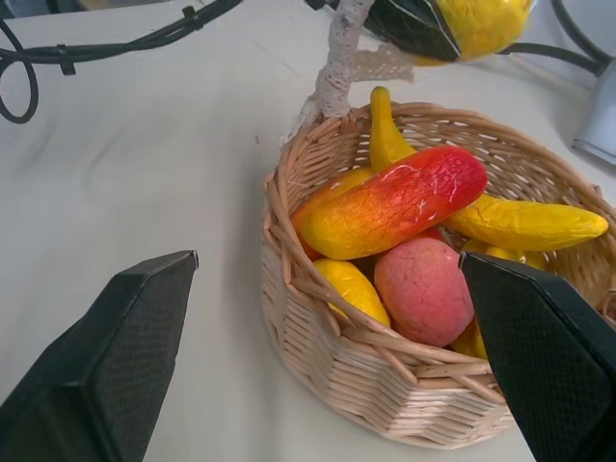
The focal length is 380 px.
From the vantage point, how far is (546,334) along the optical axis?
67mm

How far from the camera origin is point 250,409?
0.690ft

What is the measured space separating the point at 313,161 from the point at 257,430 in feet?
0.52

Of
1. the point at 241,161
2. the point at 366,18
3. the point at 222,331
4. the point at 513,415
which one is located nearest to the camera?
the point at 513,415

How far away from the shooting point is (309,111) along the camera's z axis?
226mm

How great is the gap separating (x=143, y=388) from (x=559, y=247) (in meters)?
0.24

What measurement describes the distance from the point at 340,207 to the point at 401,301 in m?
0.06

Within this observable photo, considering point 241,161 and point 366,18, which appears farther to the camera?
point 241,161

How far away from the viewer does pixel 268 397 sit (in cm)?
21.6

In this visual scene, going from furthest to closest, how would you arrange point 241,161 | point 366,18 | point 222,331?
1. point 241,161
2. point 222,331
3. point 366,18

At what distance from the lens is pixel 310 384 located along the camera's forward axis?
0.22 meters

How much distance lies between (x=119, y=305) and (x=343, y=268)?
0.16m

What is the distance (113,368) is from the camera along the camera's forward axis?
2.31 inches

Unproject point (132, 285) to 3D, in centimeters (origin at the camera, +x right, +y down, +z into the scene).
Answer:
(-3.2, 1.0, 7.0)

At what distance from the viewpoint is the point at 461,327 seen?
204 mm

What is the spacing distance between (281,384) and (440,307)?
0.10 meters

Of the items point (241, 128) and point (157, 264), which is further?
point (241, 128)

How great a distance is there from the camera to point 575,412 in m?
0.06

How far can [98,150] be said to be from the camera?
0.35 meters

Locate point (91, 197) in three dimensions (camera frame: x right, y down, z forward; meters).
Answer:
(-0.177, -0.028, 0.309)

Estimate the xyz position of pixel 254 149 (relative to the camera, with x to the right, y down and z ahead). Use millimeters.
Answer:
(-52, -80, 374)

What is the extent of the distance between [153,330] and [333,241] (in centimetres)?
14.1
